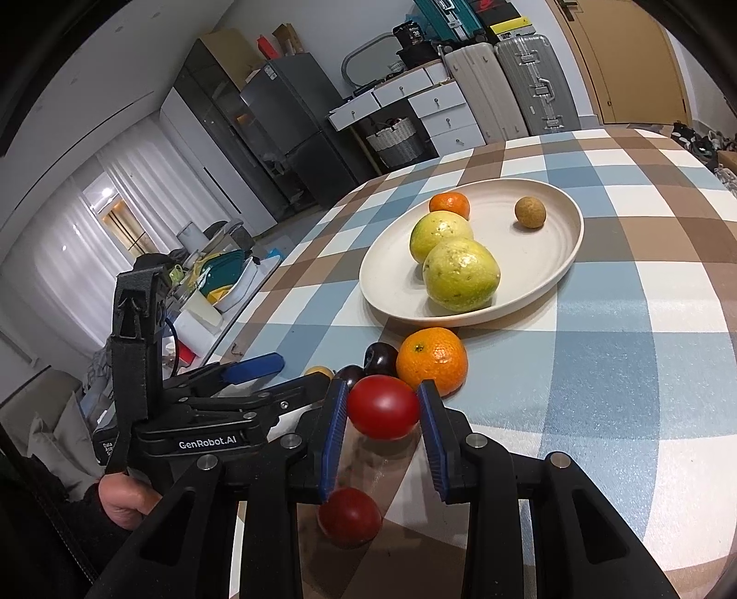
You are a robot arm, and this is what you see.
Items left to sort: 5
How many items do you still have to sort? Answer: 5 items
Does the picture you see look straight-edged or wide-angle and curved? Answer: Wide-angle and curved
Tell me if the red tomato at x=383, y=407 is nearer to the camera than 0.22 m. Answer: yep
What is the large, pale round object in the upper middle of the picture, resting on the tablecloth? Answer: A plate
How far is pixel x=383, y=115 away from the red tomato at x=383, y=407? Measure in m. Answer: about 2.604 m
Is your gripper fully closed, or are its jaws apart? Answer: Jaws apart, partly open
